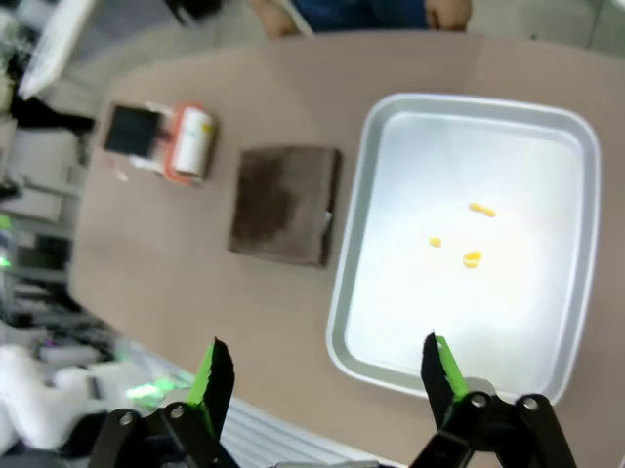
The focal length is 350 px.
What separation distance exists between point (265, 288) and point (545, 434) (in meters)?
0.462

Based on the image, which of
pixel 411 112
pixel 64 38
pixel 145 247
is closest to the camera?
pixel 411 112

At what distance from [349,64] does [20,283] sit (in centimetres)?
207.9

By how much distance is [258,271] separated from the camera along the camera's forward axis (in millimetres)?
521

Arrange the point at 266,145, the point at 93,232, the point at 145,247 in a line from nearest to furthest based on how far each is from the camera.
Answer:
the point at 266,145 → the point at 145,247 → the point at 93,232

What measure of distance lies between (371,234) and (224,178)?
0.884 ft

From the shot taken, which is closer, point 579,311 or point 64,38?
point 579,311

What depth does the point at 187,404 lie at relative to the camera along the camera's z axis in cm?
9.6

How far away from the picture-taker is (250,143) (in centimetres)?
55.2

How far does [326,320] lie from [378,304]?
7.5cm

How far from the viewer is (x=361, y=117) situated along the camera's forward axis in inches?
18.55

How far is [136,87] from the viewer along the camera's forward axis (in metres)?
0.737

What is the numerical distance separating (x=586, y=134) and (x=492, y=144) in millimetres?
124

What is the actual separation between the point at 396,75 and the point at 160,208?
1.567 feet

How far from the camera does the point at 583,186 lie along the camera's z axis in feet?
1.077

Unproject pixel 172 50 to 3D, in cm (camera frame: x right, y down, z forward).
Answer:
(-93.7, -128.1, 200.8)

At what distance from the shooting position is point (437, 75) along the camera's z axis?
42.8 cm

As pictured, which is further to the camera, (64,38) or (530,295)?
(64,38)

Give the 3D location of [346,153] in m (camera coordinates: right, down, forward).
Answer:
(0.045, -0.121, 0.476)

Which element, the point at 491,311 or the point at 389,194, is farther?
the point at 389,194

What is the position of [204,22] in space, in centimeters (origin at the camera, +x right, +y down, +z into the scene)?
(-69.5, -140.9, 191.2)

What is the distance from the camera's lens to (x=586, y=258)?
31.3 cm

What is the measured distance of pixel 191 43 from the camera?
1.925 meters
